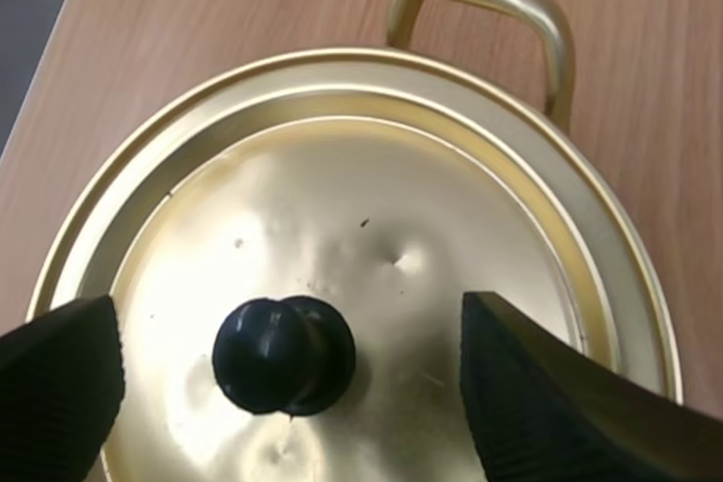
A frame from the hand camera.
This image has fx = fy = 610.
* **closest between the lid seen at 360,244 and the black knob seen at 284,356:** black knob
